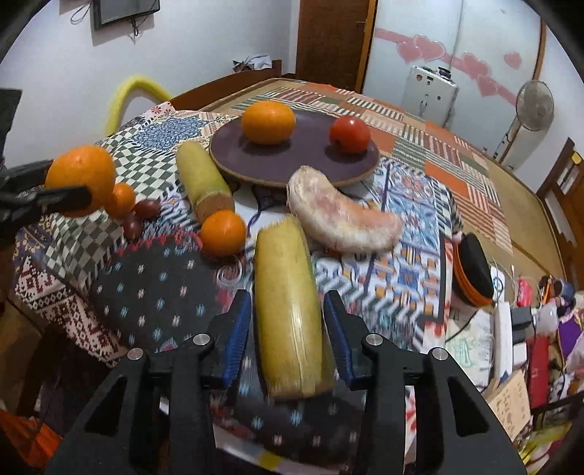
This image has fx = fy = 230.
[INFO] est. distance point column 282, row 186 to point column 169, row 85 (inches): 61.3
[INFO] line length point column 175, row 82 to point column 115, row 338 (inches): 65.0
[INFO] point column 153, row 341 to point column 364, row 209 straight line (inches): 7.4
[INFO] distance camera to point column 175, row 82 (inches): 43.7
[INFO] point column 422, row 179 camera distance (inches): 9.9
